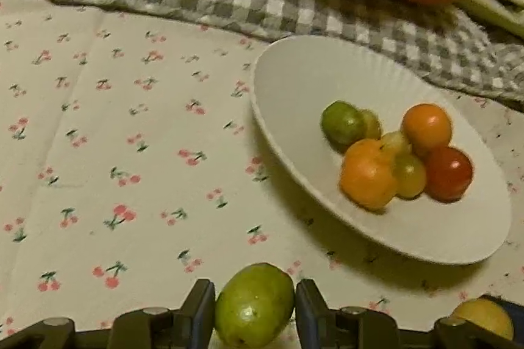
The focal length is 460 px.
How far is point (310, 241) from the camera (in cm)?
26.4
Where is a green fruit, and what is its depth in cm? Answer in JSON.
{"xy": [253, 309], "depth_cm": 15.0}
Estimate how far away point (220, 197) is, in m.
0.267
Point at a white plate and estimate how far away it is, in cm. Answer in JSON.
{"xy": [300, 75], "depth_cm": 32.3}
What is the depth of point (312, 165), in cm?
28.4
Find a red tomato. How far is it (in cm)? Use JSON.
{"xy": [446, 166], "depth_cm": 29.6}
